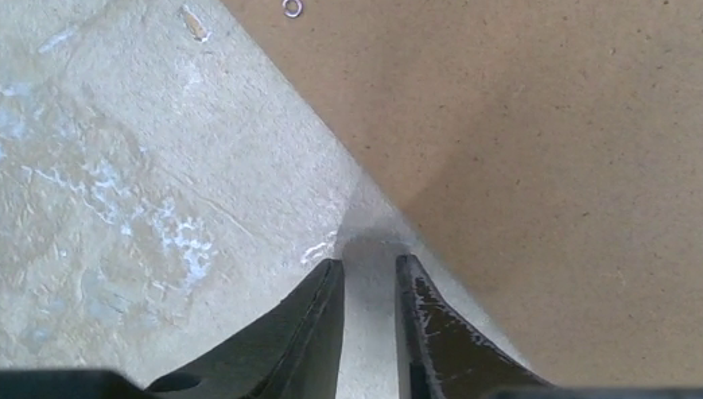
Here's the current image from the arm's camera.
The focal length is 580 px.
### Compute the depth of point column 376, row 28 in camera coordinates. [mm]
The depth of point column 376, row 28 is 130 millimetres.

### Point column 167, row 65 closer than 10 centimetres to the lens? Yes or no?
No.

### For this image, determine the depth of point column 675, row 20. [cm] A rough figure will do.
From the lens, point column 675, row 20 is about 12 centimetres away.

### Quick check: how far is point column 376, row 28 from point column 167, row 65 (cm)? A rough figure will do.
In the real scene, point column 376, row 28 and point column 167, row 65 are separated by 5 centimetres, point to point.

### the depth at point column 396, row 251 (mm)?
Point column 396, row 251 appears at a camera distance of 147 millimetres.

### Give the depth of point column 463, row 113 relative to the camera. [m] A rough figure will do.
From the lens, point column 463, row 113 is about 0.13 metres away.

